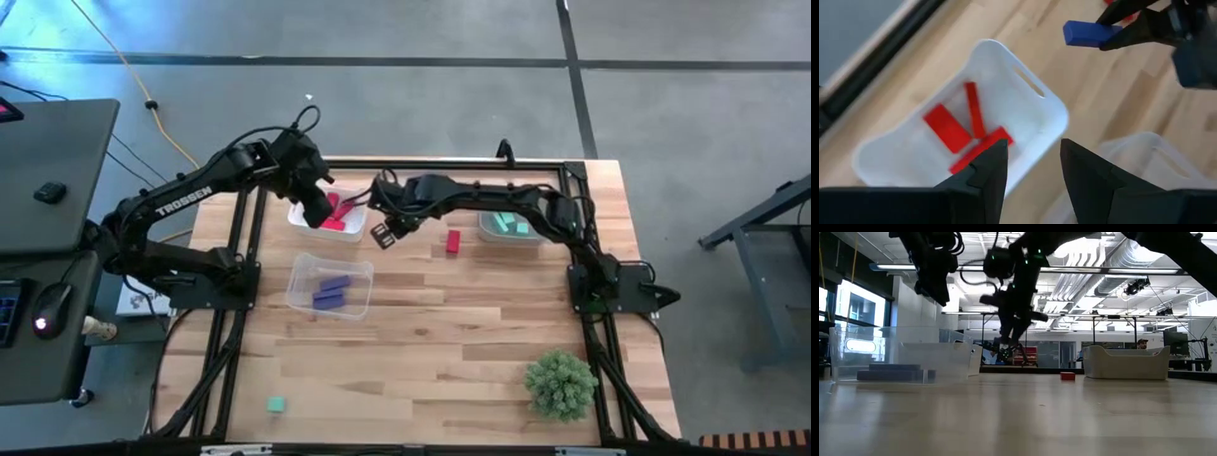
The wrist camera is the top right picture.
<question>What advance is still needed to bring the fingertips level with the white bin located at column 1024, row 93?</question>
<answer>20.1 cm</answer>
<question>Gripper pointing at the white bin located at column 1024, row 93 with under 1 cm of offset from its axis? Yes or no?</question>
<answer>No</answer>
